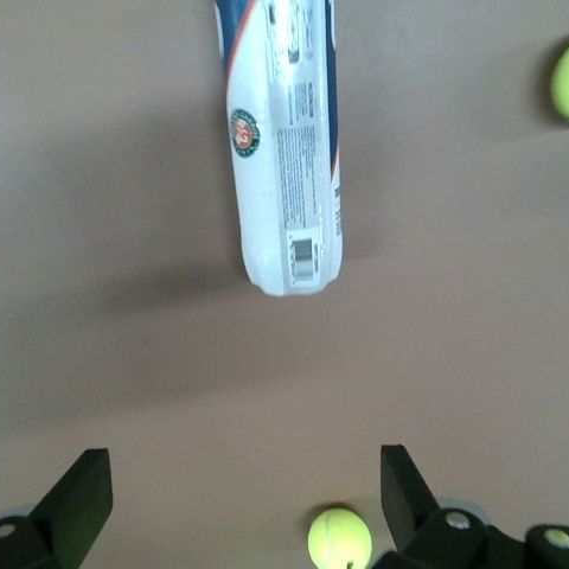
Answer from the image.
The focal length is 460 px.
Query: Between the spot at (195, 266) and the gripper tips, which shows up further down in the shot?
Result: the gripper tips
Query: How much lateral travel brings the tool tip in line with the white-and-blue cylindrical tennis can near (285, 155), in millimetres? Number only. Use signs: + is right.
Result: 17
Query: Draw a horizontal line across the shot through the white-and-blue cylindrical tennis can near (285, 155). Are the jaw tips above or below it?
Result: below
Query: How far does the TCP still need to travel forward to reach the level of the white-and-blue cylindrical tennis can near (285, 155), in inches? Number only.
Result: 5.6
